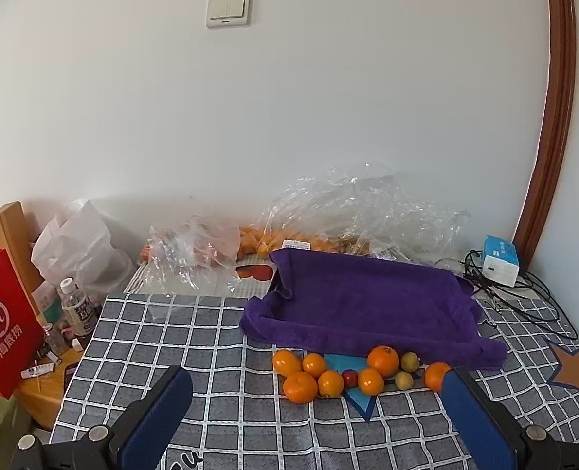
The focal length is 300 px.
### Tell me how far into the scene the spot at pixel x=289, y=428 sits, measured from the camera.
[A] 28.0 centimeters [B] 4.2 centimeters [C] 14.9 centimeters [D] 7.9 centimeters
A

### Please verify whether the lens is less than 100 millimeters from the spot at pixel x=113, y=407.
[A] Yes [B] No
B

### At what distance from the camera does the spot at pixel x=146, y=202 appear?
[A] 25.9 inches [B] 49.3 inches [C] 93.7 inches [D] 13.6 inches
A

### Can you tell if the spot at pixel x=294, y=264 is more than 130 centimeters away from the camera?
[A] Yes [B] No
B

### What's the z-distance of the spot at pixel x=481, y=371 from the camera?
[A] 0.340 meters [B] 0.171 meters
A

